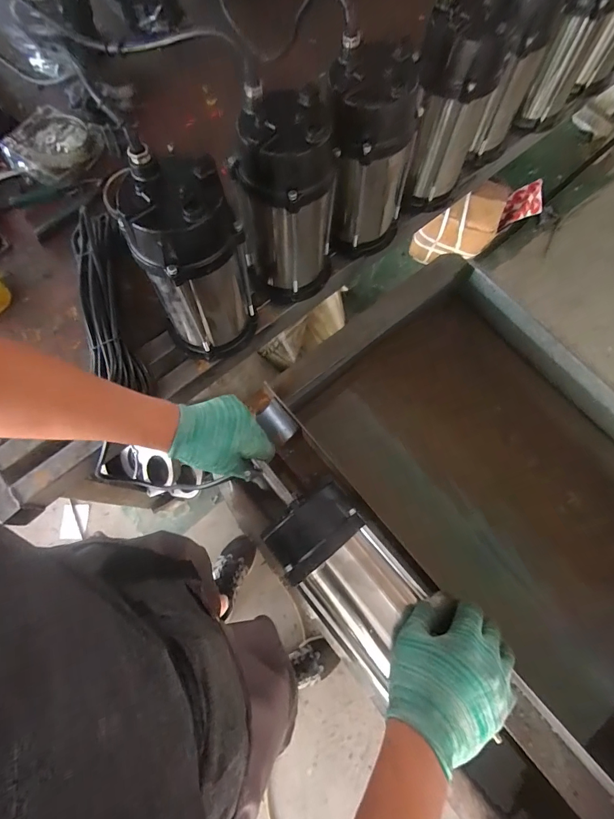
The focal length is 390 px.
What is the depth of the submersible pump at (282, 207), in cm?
55.8
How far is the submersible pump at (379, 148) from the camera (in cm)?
57.9
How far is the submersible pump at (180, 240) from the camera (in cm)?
54.2
